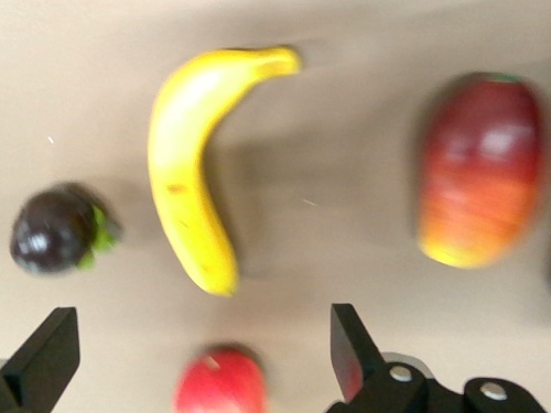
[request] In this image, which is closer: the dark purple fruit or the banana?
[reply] banana
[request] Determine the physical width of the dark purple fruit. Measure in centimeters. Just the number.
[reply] 5.4
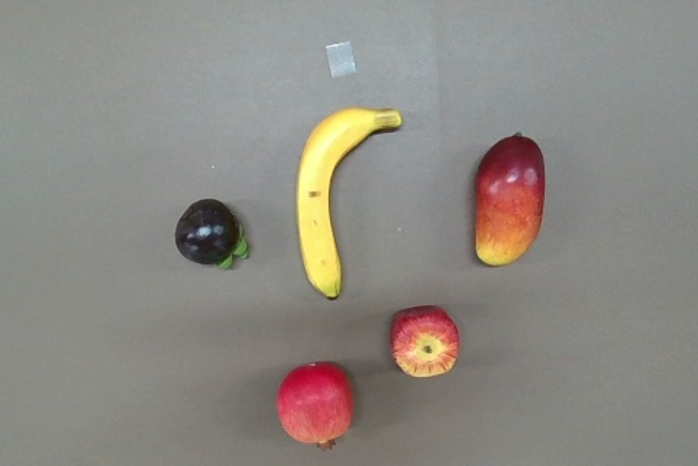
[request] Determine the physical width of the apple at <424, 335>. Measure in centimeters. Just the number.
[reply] 6.2
